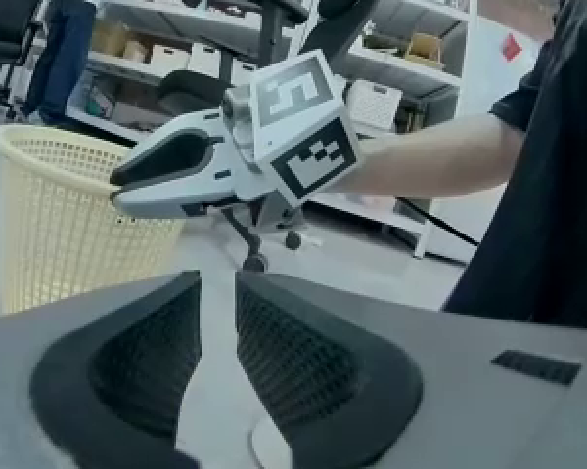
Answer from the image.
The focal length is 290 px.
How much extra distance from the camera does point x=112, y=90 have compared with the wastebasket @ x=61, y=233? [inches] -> 54.1 inches
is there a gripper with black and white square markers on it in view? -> Yes, there is.
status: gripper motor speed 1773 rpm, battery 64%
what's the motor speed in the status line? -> The gripper motor speed is 1773 rpm.
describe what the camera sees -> A person's arm reaches in with a marker-covered gripper next to a pale yellow perforated basket, with shelves and chairs behind and another gripper's dark jaws in the foreground.
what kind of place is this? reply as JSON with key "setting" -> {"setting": "indoor workspace or lab with storage shelves"}
